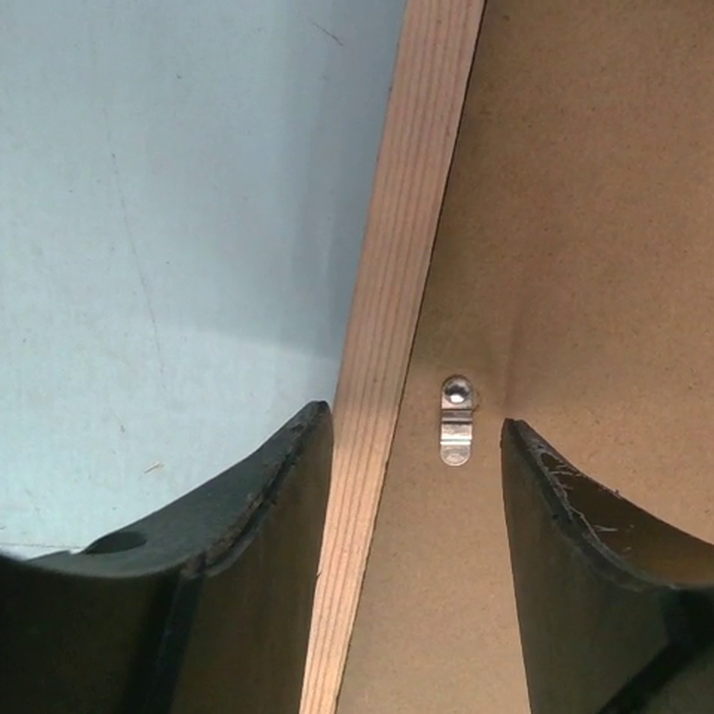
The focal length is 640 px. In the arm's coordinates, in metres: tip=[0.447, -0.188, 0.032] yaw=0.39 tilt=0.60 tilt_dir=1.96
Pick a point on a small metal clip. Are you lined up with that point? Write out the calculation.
Small metal clip: pixel (460, 393)
Spot straight below the gripper: (419, 414)
Error right in the picture ≈ 0.010 m
Error up in the picture ≈ 0.006 m
Picture right, in the arm's axes = (cos(yaw), sin(yaw)) = (cos(0.39), sin(0.39)) = (0.925, 0.380)
Picture up, in the arm's axes = (-sin(yaw), cos(yaw)) = (-0.380, 0.925)
Move = error right * picture right + error up * picture up = 0.010 * (0.925, 0.380) + 0.006 * (-0.380, 0.925) = (0.007, 0.009) m
Goal = tip + move = (0.447, -0.188) + (0.007, 0.009) = (0.454, -0.179) m
Length of the move = sqrt(0.007^2 + 0.009^2) = 0.011 m
Lined up (within 0.02 m)? 0.011 < 0.02, so yes
